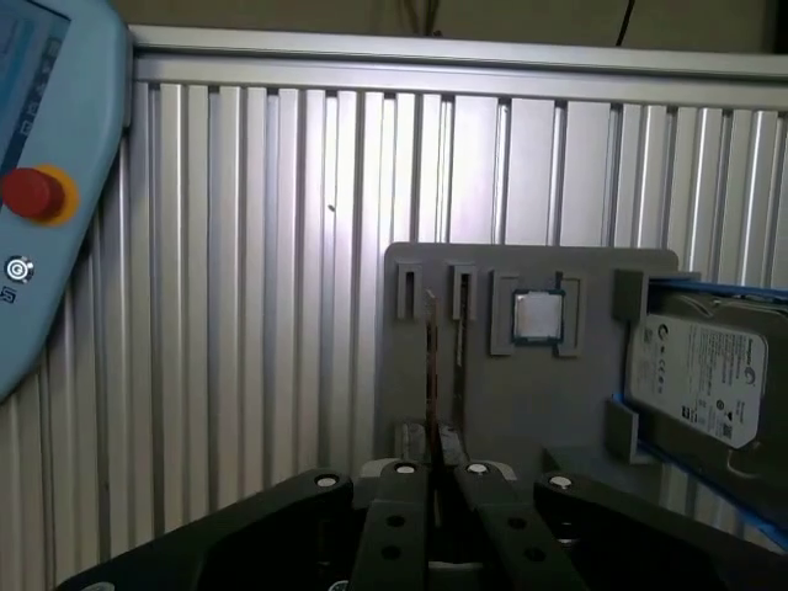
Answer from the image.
To push the small square chip seen at (538, 318) closer to the hard drive, which way in the camera image should the gripper shove it, right or left? right
Sliding the small square chip seen at (538, 318) straight sideways in the image until it meets the hard drive, which direction would it travel: left or right? right
Of the left or right border of the picture, which does the grey holder seen at (516, 408) sit away from? left
Which side of the frame should the arm head for if it wants to touch the grey holder seen at (516, 408): right or left? right
